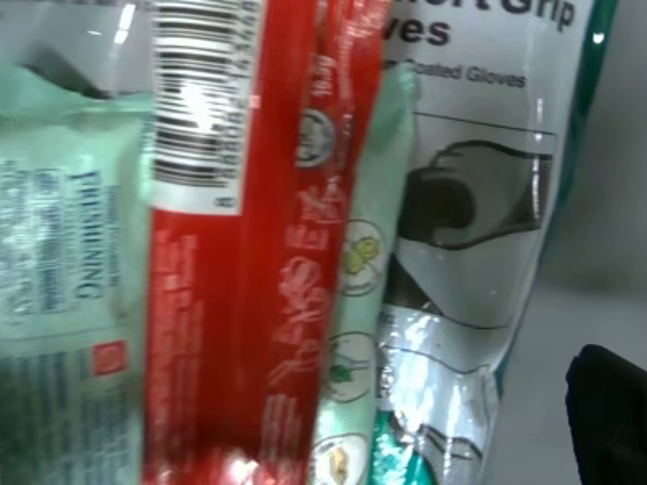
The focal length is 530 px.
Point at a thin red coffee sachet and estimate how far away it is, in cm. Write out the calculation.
Position in the image: (266, 53)
Endpoints: (152, 198), (348, 211)
Apparent span = √((348 - 152)² + (211 - 198)²) = 196 px
Real span ≈ 2.8 cm
Depth = focal length × real span / apparent span = 530 × 2.8 / 196 = 7.6 cm
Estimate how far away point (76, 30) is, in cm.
9.7
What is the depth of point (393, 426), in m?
0.110
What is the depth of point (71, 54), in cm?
9.8
